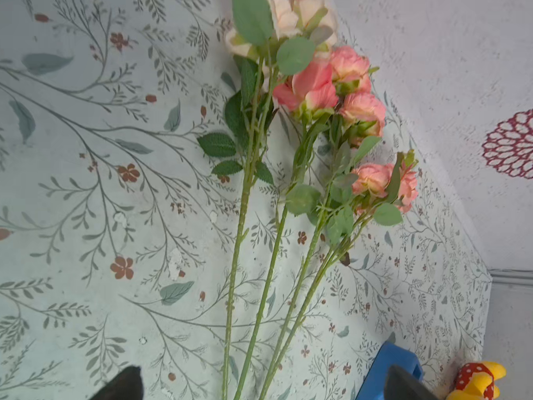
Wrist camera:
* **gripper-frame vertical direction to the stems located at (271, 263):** down
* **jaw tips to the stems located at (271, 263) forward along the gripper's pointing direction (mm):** 178
